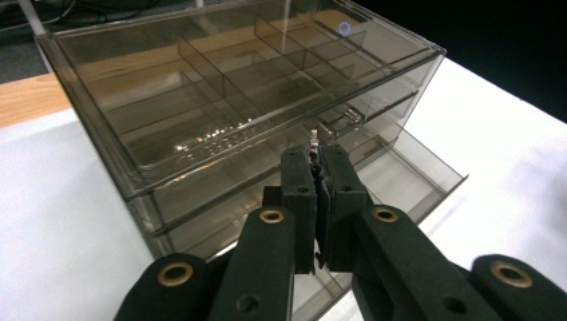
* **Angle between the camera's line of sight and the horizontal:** 49°
